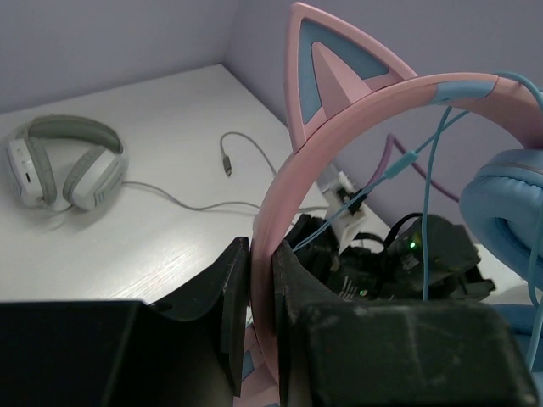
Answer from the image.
Nearer to camera: the surface at (209,12), or the surface at (513,13)? Answer: the surface at (513,13)
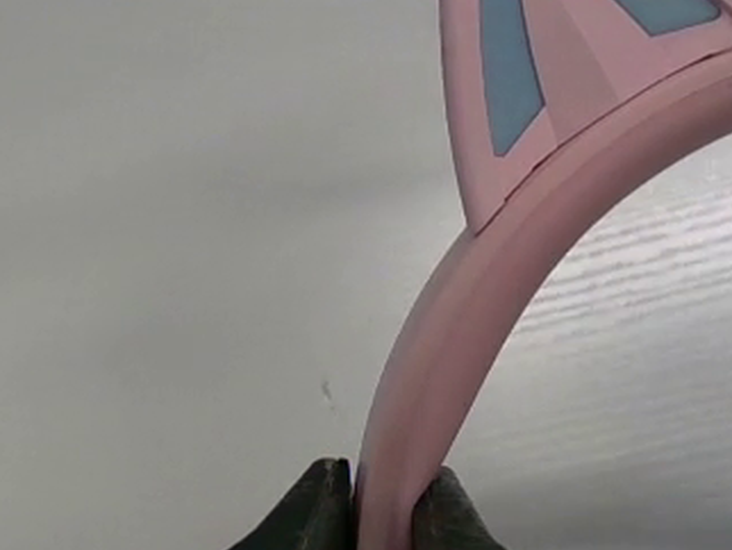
Nearer to camera: the surface at (498,394), or the surface at (564,98)? Answer: the surface at (564,98)
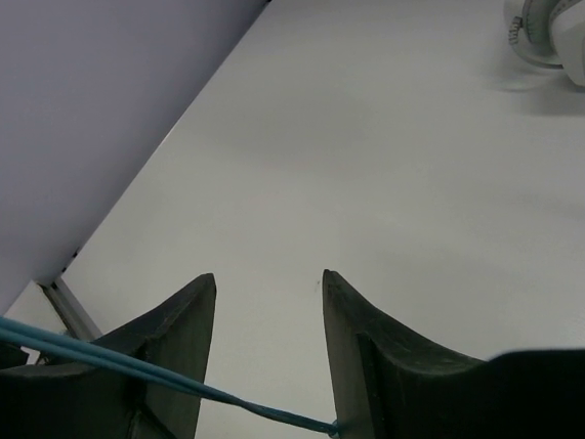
Nearer to camera: the surface at (344,125), or the surface at (527,265)? Answer: the surface at (527,265)
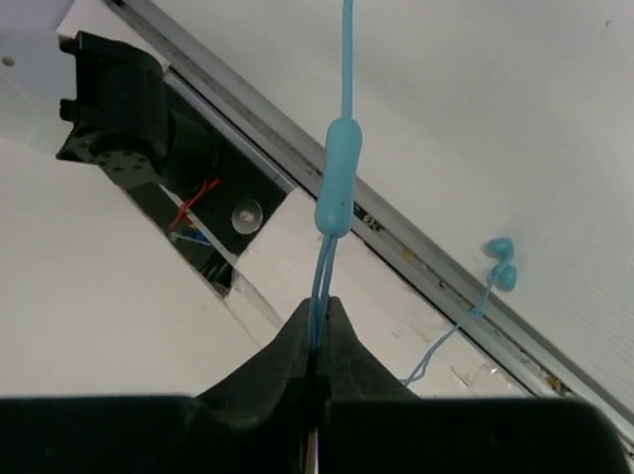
Nearer to camera: the surface at (494,274), or the surface at (253,151)? Answer: the surface at (494,274)
